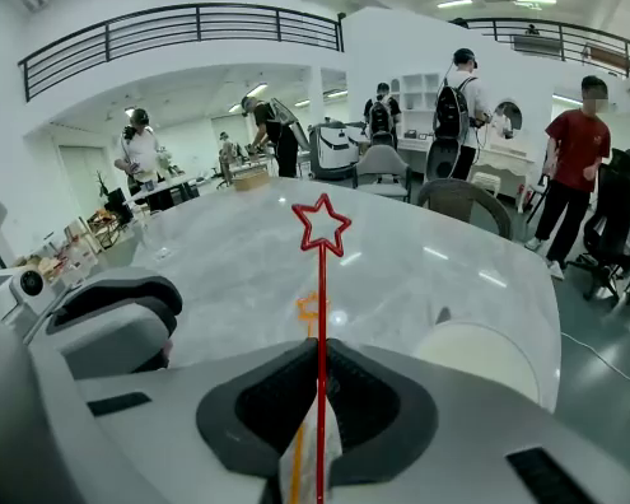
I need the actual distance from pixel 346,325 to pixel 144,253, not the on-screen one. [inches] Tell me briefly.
The distance separating pixel 346,325 and pixel 144,253 is roughly 21.6 in.
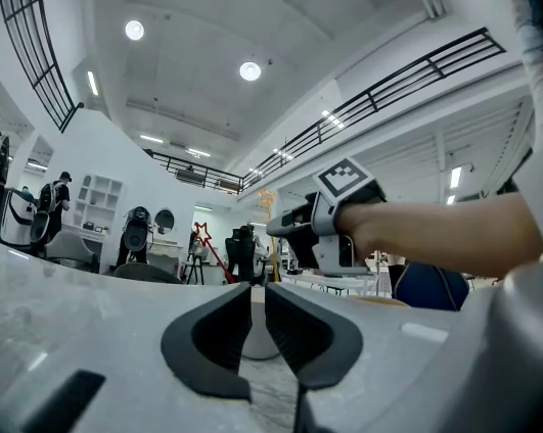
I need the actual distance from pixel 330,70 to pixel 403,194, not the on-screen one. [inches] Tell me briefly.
The distance separating pixel 330,70 and pixel 403,194 is roughly 173.0 in.
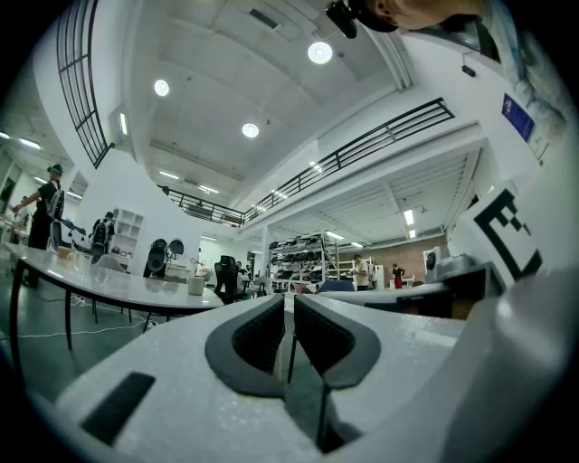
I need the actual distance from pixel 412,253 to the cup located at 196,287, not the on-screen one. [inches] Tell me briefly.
The distance separating pixel 412,253 and the cup located at 196,287 is roughly 325.9 in.
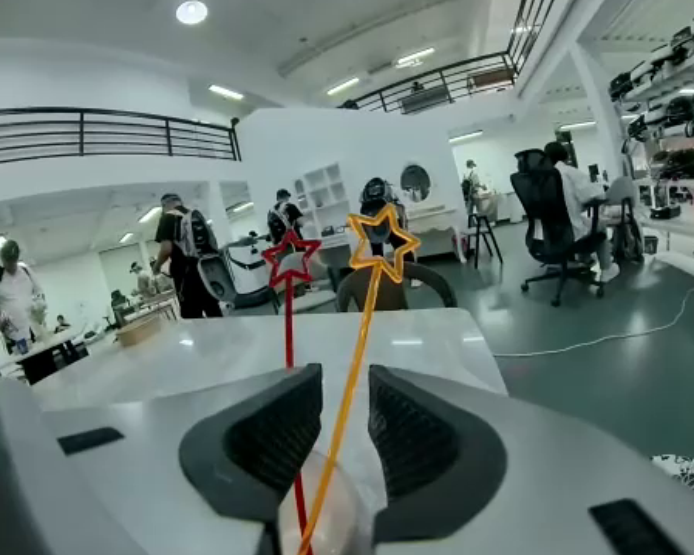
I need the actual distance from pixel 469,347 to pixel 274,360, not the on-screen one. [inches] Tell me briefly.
The distance separating pixel 469,347 and pixel 274,360 is roughly 12.6 in.
